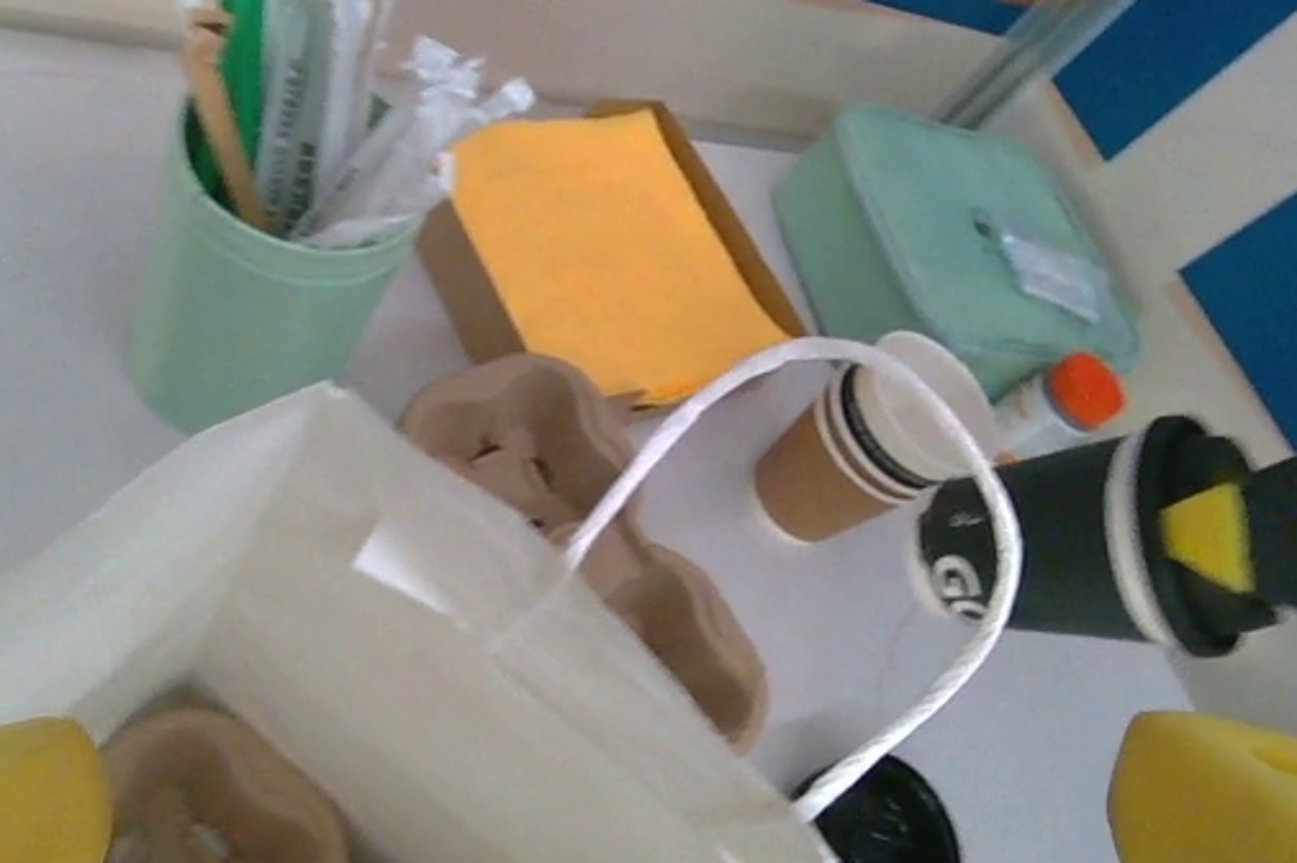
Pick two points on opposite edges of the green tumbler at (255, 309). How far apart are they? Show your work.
Actual size ≈ 9.2 cm
Edges: (152, 259), (349, 354)
Apparent size = √((349 − 152)² + (354 − 259)²) = 219 px
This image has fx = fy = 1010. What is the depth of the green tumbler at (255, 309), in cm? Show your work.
Distance = focal length × actual size ÷ apparent size = 1010 × 9.2 ÷ 219 = 42.4 cm
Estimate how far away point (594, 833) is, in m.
0.297
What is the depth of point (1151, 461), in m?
0.360
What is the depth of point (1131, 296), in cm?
83.4
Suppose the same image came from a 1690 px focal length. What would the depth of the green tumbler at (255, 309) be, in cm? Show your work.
Distance = focal length × actual size ÷ apparent size = 1690 × 9.2 ÷ 219 = 71.0 cm
